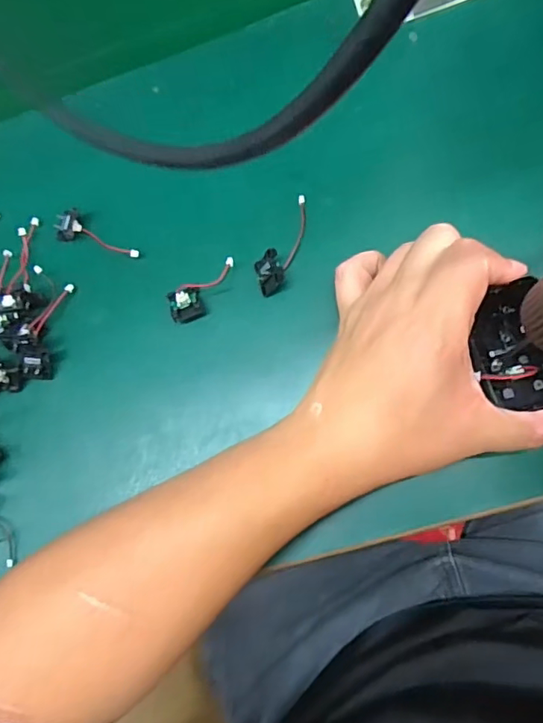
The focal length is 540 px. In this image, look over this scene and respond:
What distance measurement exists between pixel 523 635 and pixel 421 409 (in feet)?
0.697

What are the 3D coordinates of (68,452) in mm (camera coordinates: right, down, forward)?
(-131, 59, 352)

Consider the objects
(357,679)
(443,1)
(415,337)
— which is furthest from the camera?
(357,679)

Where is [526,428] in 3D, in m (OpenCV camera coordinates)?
(0.126, 0.033, 0.267)

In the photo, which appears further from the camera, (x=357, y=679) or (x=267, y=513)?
(x=357, y=679)

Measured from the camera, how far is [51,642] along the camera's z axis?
25.5 centimetres

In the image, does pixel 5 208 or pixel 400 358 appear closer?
pixel 400 358

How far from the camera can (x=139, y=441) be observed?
0.344 meters

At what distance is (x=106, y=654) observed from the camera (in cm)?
25.6

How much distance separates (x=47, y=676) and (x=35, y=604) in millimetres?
32

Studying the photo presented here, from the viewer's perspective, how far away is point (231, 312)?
0.351m

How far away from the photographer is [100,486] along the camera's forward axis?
343 mm

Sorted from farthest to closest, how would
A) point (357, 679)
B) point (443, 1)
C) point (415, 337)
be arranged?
point (357, 679) > point (443, 1) > point (415, 337)

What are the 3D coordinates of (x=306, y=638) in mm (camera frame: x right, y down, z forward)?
(29, 227, 444)

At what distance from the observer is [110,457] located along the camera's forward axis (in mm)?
346

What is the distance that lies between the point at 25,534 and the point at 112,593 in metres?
0.121

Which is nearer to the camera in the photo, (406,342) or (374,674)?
(406,342)

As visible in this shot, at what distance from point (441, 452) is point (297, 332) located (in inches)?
4.72

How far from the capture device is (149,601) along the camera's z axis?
26.2 cm

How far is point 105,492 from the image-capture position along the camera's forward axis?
1.118 ft

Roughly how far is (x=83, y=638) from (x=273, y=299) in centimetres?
21.2

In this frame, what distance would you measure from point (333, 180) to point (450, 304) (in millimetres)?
143

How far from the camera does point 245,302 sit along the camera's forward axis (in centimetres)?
34.9
